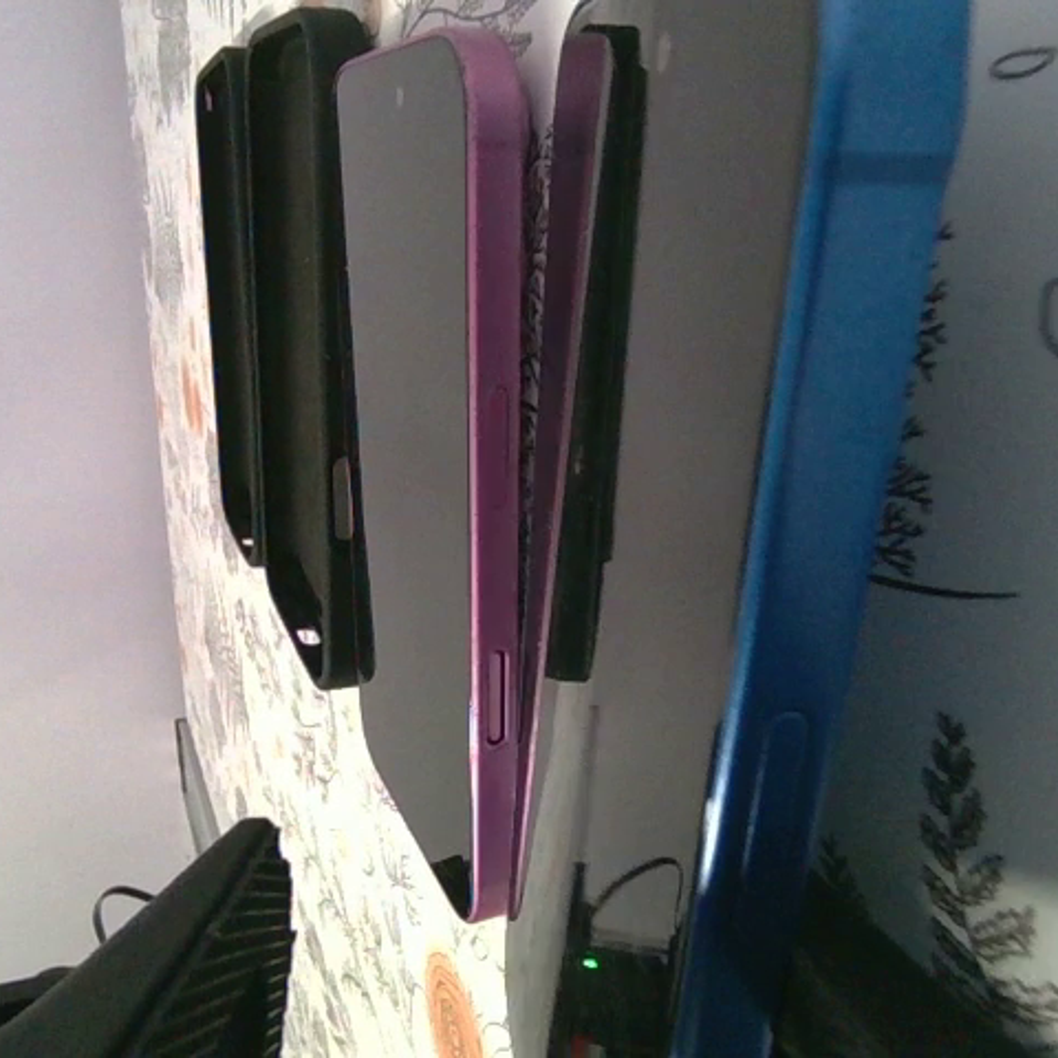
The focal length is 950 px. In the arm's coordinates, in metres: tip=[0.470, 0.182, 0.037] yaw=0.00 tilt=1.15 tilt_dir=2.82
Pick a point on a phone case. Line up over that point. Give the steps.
Phone case: at (305, 45)
Spot straight below the gripper: (730, 821)
Error right in the picture: about -0.128 m
Error up in the picture: about 0.121 m
Picture right, in the arm's axes = (cos(yaw), sin(yaw)) = (cos(0.00), sin(0.00)) = (1.000, 0.000)
Picture up, in the arm's axes = (-sin(yaw), cos(yaw)) = (0.000, 1.000)
Move = error right * picture right + error up * picture up = -0.128 * (1.000, 0.000) + 0.121 * (0.000, 1.000) = (-0.128, 0.121) m
Target = tip + move = (0.470, 0.182) + (-0.128, 0.121) = (0.342, 0.303) m
Length of the move = sqrt((-0.128)^2 + 0.121^2) = 0.176 m
Lined up before the move (within 0.02 m)? 0.176 >= 0.02, so no
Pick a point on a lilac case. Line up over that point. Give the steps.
Lilac case: at (472, 45)
Spot straight below the gripper: (730, 821)
Error right in the picture: about -0.037 m
Error up in the picture: about 0.092 m
Picture right, in the arm's axes = (cos(yaw), sin(yaw)) = (cos(0.00), sin(0.00)) = (1.000, 0.000)
Picture up, in the arm's axes = (-sin(yaw), cos(yaw)) = (0.000, 1.000)
Move = error right * picture right + error up * picture up = -0.037 * (1.000, 0.000) + 0.092 * (0.000, 1.000) = (-0.037, 0.092) m
Target = tip + move = (0.470, 0.182) + (-0.037, 0.092) = (0.433, 0.274) m
Length of the move = sqrt((-0.037)^2 + 0.092^2) = 0.099 m
Lined up before the move (within 0.02 m)? 0.099 >= 0.02, so no
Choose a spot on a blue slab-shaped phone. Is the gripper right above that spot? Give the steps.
Blue slab-shaped phone: at (893, 111)
Spot straight below the gripper: (730, 821)
Error right in the picture: about 0.041 m
Error up in the picture: about 0.063 m
Picture right, in the arm's axes = (cos(yaw), sin(yaw)) = (cos(0.00), sin(0.00)) = (1.000, 0.000)
Picture up, in the arm's axes = (-sin(yaw), cos(yaw)) = (0.000, 1.000)
Move = error right * picture right + error up * picture up = 0.041 * (1.000, 0.000) + 0.063 * (0.000, 1.000) = (0.041, 0.063) m
Target = tip + move = (0.470, 0.182) + (0.041, 0.063) = (0.511, 0.245) m
Length of the move = sqrt(0.041^2 + 0.063^2) = 0.075 m
Lined up (within 0.02 m)? 0.075 >= 0.02, so no
